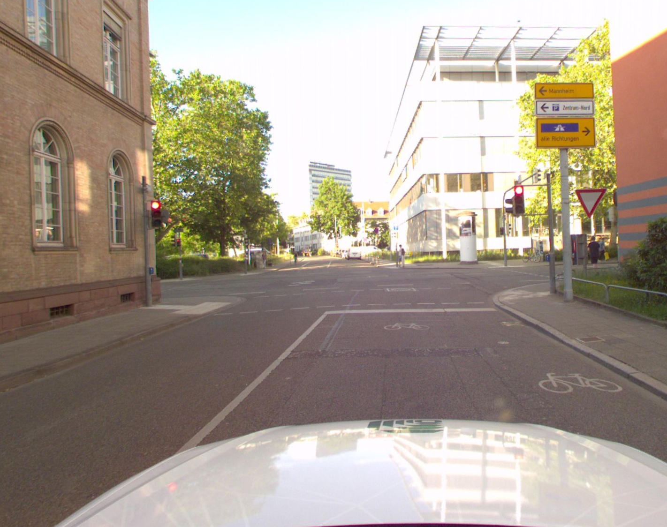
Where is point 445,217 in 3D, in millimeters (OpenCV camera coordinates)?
(10908, -4339, 42004)

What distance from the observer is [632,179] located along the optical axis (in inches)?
579

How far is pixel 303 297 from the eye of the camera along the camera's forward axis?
52.3 feet

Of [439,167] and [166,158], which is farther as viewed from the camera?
[439,167]

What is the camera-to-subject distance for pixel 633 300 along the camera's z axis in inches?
337

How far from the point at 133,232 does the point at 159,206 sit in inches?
42.4

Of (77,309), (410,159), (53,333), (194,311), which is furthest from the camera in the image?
(410,159)

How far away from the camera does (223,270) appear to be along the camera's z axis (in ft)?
124

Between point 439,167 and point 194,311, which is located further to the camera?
point 439,167

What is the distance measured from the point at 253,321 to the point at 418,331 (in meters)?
4.41

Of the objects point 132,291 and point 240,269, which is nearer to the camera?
point 132,291

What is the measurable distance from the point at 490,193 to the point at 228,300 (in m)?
36.1

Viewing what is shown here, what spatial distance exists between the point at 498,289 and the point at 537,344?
30.0 ft

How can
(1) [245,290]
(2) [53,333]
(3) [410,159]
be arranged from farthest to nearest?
(3) [410,159] → (1) [245,290] → (2) [53,333]

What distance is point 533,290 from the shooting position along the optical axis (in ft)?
45.8

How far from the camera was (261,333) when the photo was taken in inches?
365

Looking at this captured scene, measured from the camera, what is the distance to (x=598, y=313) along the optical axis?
8527mm

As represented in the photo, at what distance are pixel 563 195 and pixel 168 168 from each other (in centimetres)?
2859

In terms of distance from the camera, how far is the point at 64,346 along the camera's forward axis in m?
8.90

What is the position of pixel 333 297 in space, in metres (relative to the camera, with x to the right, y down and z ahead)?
(0.14, 1.07, 14.77)

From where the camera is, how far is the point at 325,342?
7.78 m

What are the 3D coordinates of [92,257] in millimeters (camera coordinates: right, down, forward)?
(-5953, -182, 12599)

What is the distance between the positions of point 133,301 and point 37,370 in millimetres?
7486
